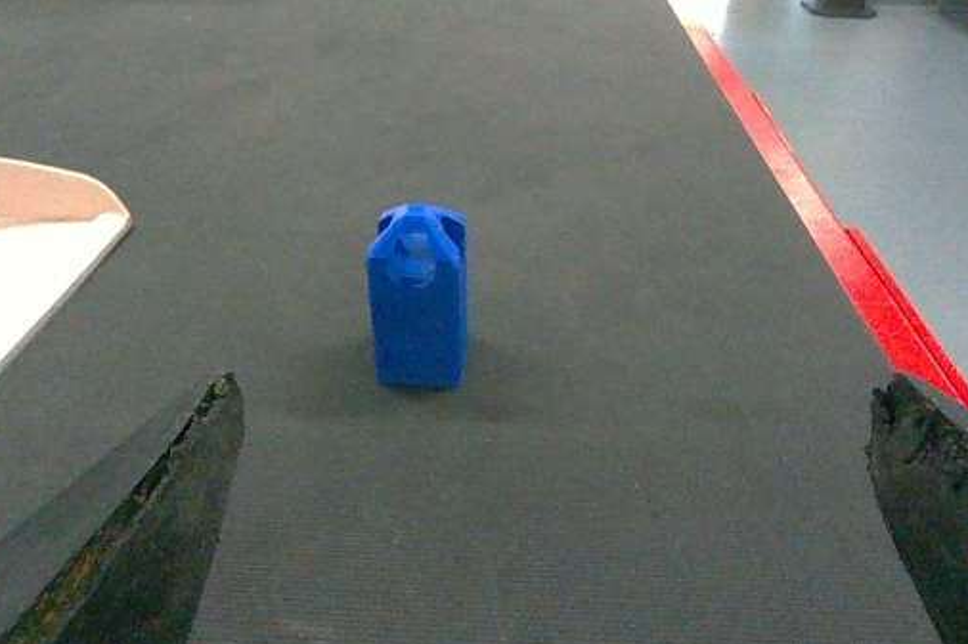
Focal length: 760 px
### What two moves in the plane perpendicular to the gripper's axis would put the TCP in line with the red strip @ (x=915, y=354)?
Go 9.3 in right and 8.2 in down.

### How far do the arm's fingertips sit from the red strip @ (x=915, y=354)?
16.1 in from the fingertips.

